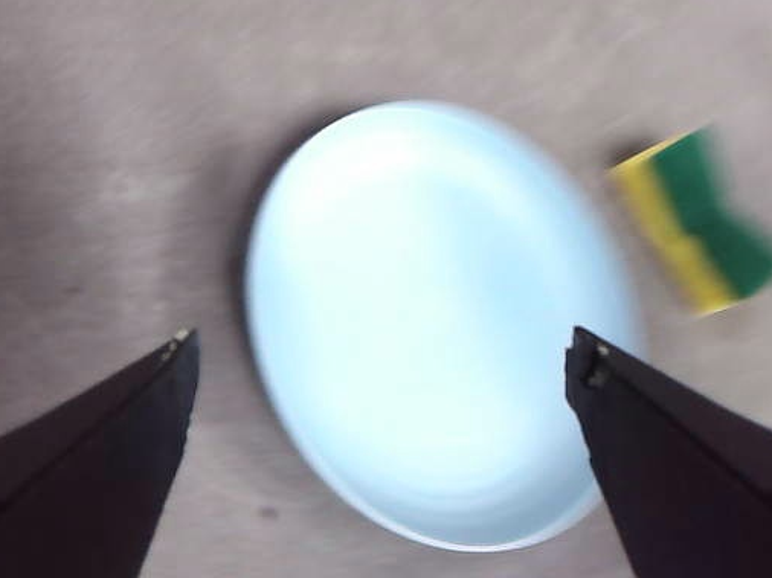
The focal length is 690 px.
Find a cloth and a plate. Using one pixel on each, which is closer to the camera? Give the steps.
Cloth: pixel (701, 217), depth ≈ 40.9 cm
Plate: pixel (441, 321), depth ≈ 33.0 cm
Depths: 33.0 < 40.9
Closer: plate
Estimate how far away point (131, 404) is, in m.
0.101
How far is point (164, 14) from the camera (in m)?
0.330
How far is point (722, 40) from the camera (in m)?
0.566
